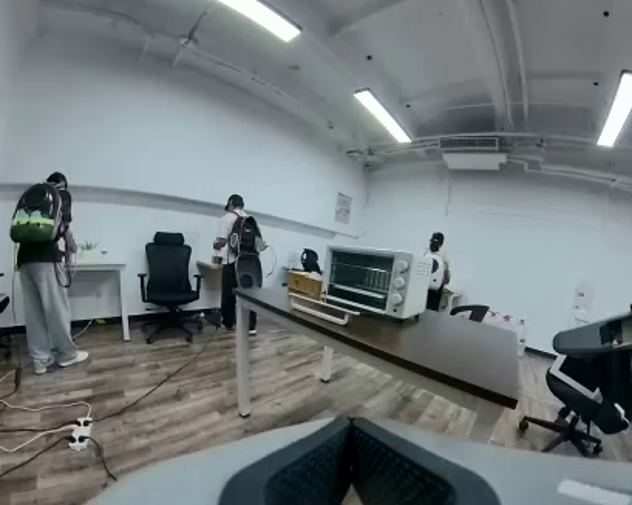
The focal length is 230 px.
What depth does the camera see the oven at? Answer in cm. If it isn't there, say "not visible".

92

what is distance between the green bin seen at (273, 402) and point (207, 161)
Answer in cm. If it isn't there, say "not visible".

not visible

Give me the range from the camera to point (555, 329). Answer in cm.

228

